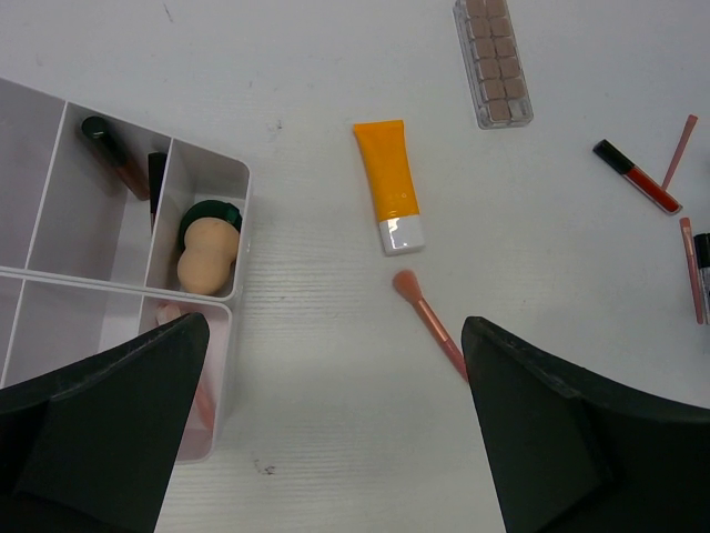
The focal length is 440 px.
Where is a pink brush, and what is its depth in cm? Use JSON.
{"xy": [433, 322], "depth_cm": 35.5}
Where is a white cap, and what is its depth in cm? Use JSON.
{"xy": [402, 234], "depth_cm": 35.2}
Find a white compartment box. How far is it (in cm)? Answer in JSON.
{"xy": [239, 179], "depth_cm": 30.6}
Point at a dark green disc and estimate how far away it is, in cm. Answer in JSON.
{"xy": [213, 212], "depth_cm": 30.6}
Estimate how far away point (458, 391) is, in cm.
35.8
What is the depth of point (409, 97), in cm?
38.9
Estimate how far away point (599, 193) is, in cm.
41.2
